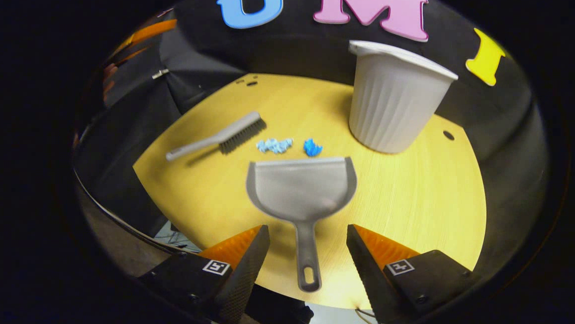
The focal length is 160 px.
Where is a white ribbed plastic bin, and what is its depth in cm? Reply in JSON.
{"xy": [393, 101], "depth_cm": 23.7}
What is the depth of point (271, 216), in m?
0.260
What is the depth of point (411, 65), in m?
0.162
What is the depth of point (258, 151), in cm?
37.4
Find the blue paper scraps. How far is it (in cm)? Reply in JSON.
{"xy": [283, 146], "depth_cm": 36.3}
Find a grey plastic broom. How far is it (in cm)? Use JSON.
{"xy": [222, 136], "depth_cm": 34.3}
